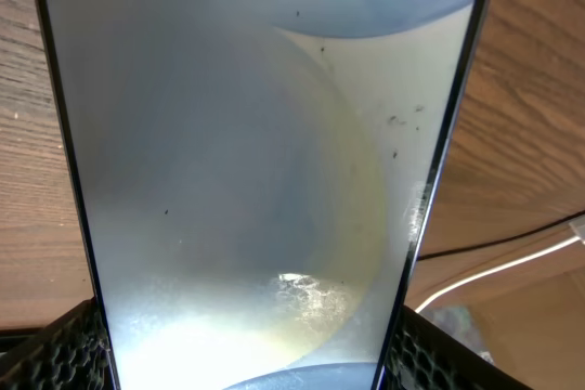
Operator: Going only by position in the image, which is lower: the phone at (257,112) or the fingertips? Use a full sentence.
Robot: The fingertips are lower in the image.
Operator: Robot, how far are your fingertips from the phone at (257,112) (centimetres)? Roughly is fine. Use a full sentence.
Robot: Measured from the fingertips, the phone at (257,112) is 6cm away.
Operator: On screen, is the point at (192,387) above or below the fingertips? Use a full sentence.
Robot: The point at (192,387) appears below the fingertips in the photo.
